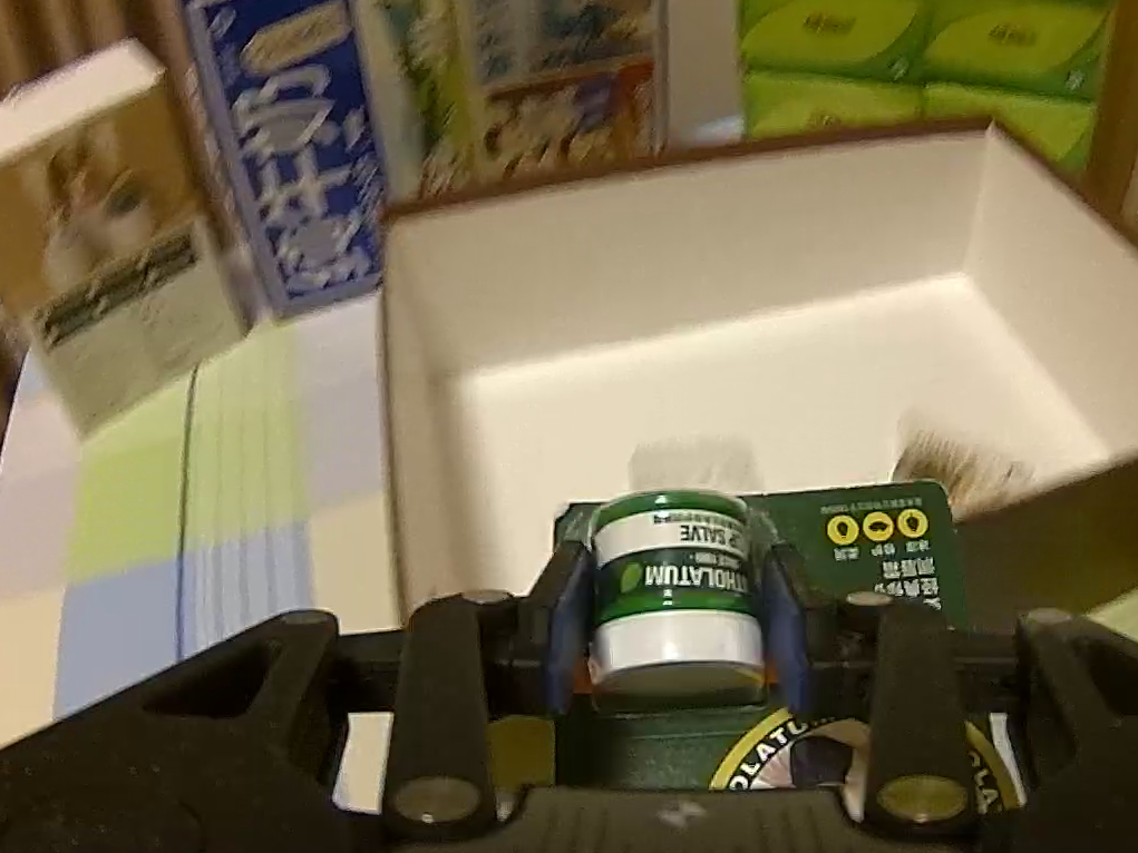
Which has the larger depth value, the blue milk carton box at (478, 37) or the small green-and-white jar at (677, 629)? the blue milk carton box
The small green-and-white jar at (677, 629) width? about 2.6cm
